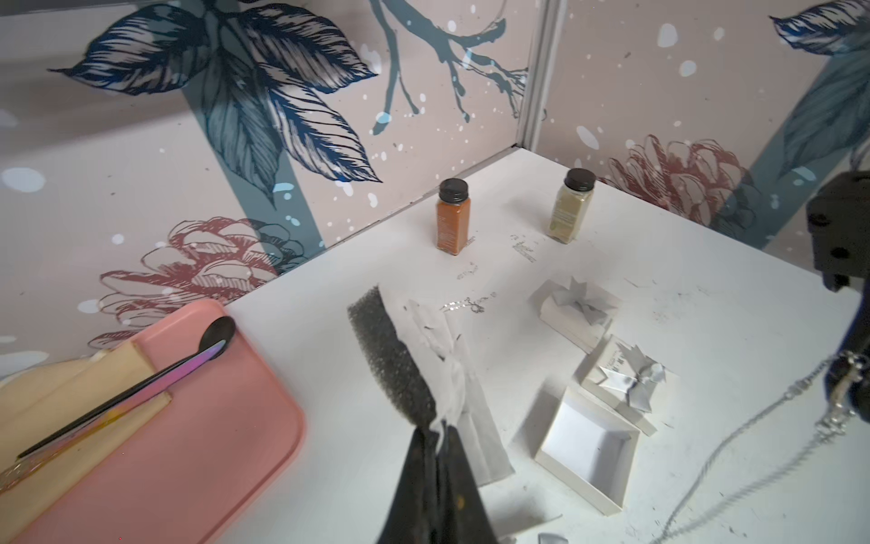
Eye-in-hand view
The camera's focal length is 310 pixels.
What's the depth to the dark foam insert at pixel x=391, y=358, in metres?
0.090 m
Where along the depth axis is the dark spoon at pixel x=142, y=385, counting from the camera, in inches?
13.5 in
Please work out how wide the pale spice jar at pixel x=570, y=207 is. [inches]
1.9 in
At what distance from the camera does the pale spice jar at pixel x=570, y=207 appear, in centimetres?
47.0 cm
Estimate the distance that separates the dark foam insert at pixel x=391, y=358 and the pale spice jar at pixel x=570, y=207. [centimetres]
45.4 cm
